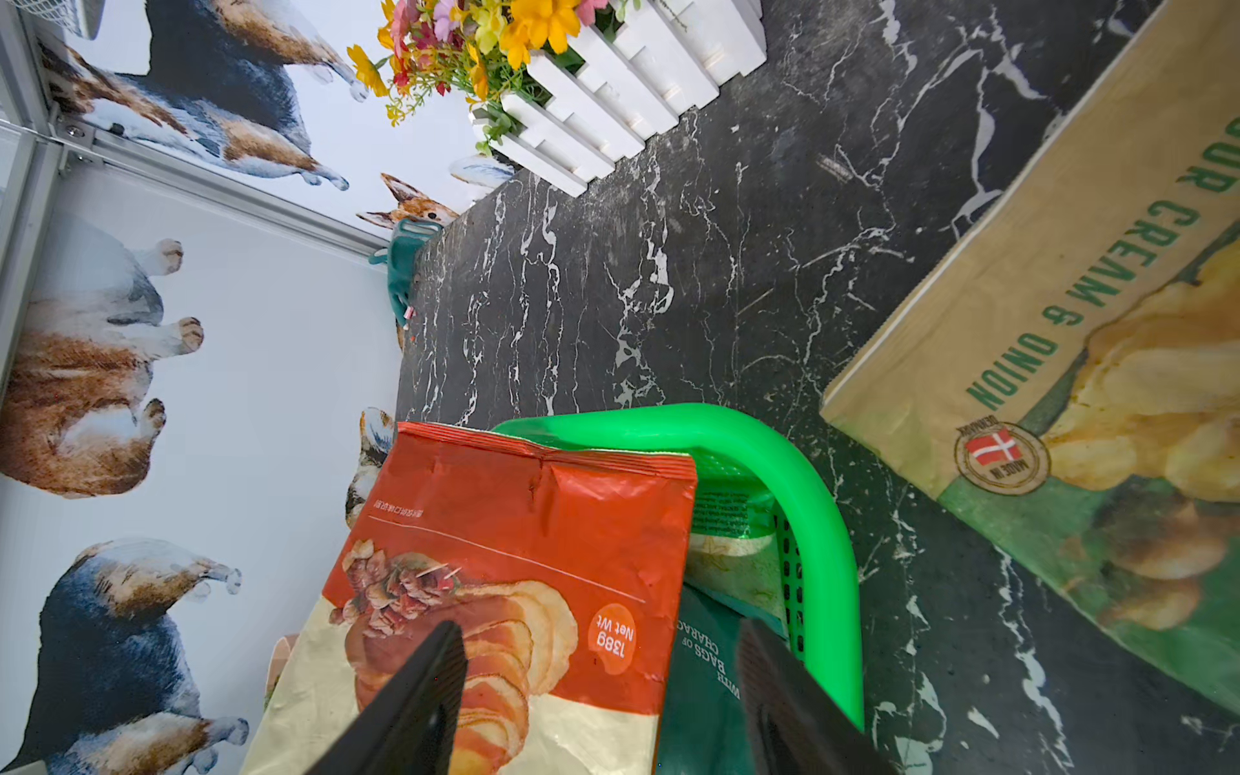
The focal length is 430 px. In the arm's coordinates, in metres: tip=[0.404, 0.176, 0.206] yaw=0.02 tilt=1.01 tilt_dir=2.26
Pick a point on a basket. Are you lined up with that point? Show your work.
Basket: at (738, 450)
Spot straight below the gripper: (604, 640)
Offset right in the image ≈ -0.014 m (measured in the arm's xy plane; from this camera angle, the point appears right of the landing spot)
Offset up in the image ≈ 0.050 m
Image right, in the arm's axes = (cos(yaw), sin(yaw)) = (cos(0.02), sin(0.02)) = (1.000, 0.020)
Image up, in the arm's axes = (-sin(yaw), cos(yaw)) = (-0.020, 1.000)
Move = offset right × image right + offset up × image up = -0.014 × (1.000, 0.020) + 0.050 × (-0.020, 1.000) = (-0.015, 0.050) m
Goal = tip + move = (0.404, 0.176) + (-0.015, 0.050) = (0.389, 0.226) m
Distance to move = √((-0.015)² + 0.050²) = 0.052 m
Lined up (within 0.02 m)? 0.052 ≥ 0.02, so no
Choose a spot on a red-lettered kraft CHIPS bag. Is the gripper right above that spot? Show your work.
Red-lettered kraft CHIPS bag: at (518, 539)
Spot straight below the gripper: (604, 640)
Offset right in the image ≈ -0.111 m
Offset up in the image ≈ 0.014 m
Image right, in the arm's axes = (cos(yaw), sin(yaw)) = (cos(0.02), sin(0.02)) = (1.000, 0.020)
Image up, in the arm's axes = (-sin(yaw), cos(yaw)) = (-0.020, 1.000)
Move = offset right × image right + offset up × image up = -0.111 × (1.000, 0.020) + 0.014 × (-0.020, 1.000) = (-0.111, 0.012) m
Goal = tip + move = (0.404, 0.176) + (-0.111, 0.012) = (0.293, 0.188) m
Distance to move = √((-0.111)² + 0.012²) = 0.112 m
Lined up (within 0.02 m)? 0.112 ≥ 0.02, so no
